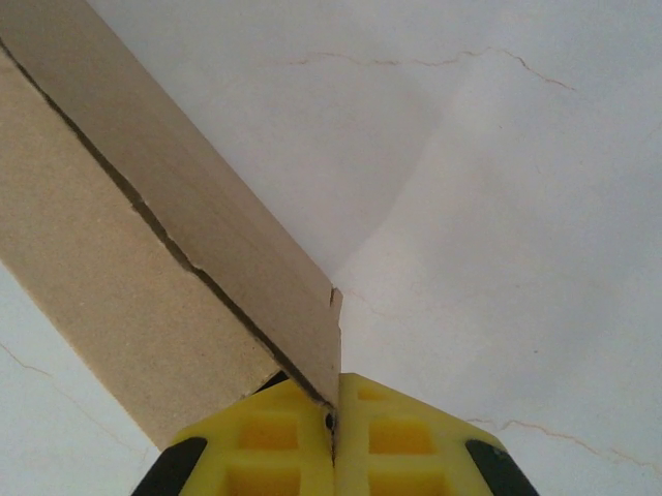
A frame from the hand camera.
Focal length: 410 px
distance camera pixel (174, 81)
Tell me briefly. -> Depth: 27.7 cm.
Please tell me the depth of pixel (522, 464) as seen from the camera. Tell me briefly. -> Estimated at 27.1 cm.
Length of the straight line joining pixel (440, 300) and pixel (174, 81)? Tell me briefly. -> I get 23.6 cm.
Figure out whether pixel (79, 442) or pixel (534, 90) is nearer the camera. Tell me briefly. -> Should be pixel (79, 442).
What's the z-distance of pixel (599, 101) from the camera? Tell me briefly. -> It's 29.8 cm away.
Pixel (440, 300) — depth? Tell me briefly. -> Close to 27.7 cm.
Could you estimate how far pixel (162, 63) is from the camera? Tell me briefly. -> Pixel (162, 63) sits about 27.7 cm away.
